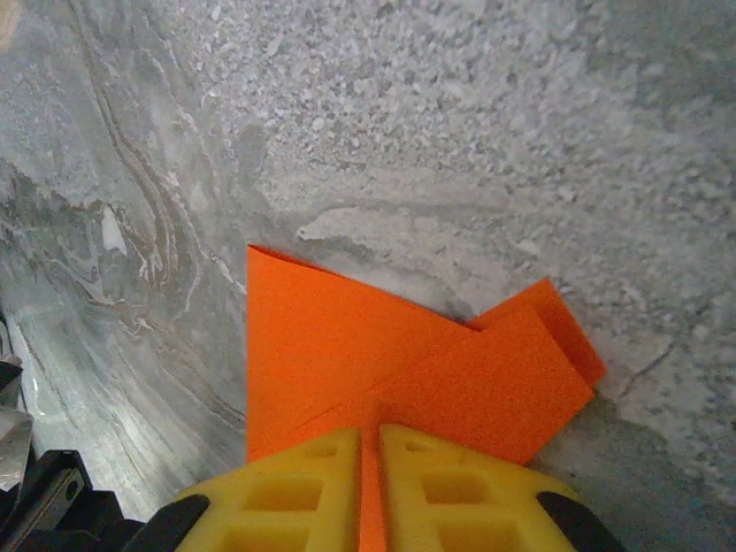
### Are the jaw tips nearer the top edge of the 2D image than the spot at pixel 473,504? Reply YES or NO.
YES

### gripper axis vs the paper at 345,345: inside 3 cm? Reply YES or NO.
YES

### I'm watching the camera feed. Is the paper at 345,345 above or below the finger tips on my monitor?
above

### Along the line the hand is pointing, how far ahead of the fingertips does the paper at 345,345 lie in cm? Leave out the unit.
1.0

